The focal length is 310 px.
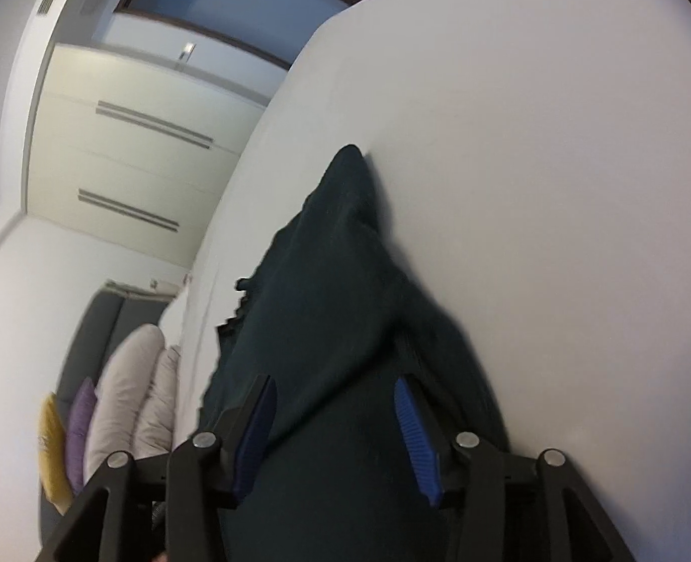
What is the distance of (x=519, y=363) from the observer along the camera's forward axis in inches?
2.95

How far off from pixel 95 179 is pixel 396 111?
285.0 centimetres

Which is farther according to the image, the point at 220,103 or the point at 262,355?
the point at 220,103

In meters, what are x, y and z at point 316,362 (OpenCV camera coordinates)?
(-0.016, 0.044, 0.166)

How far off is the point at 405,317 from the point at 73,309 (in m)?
2.648

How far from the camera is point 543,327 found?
0.236ft

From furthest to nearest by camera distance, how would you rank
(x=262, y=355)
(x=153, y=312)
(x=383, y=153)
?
1. (x=153, y=312)
2. (x=262, y=355)
3. (x=383, y=153)

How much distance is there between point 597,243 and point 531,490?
0.066 meters

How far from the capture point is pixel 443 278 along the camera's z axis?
0.366 ft

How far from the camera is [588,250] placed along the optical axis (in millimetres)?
65

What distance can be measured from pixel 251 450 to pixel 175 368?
115.8cm

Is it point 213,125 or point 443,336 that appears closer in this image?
point 443,336

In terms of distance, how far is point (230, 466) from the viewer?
61 mm

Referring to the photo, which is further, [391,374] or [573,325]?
[391,374]

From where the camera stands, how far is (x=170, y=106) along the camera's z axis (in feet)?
5.809

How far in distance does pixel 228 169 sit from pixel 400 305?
249.2 cm

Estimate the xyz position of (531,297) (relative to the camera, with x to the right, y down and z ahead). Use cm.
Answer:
(5.4, 0.4, 7.8)

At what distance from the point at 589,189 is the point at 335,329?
131mm

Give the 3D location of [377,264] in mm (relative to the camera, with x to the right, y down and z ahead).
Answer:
(15, -7, 143)

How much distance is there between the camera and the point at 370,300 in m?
0.140

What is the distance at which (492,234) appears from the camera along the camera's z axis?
9.7 centimetres

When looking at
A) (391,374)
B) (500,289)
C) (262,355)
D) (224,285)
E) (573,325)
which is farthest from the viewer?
(224,285)

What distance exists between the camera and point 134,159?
192.2cm
